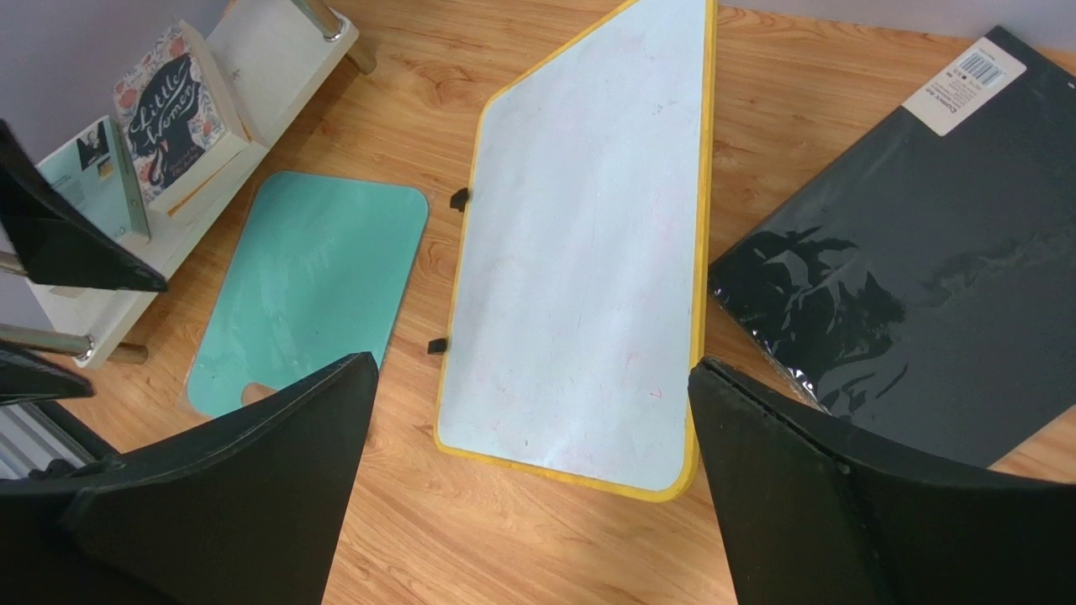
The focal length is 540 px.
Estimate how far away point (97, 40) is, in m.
0.71
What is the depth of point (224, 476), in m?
0.08
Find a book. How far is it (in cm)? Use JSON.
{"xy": [181, 124], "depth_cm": 58.7}
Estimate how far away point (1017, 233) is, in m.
0.40
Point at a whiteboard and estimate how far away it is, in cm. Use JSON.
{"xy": [573, 339], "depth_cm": 36.8}
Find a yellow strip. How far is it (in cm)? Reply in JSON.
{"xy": [656, 497], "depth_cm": 28.4}
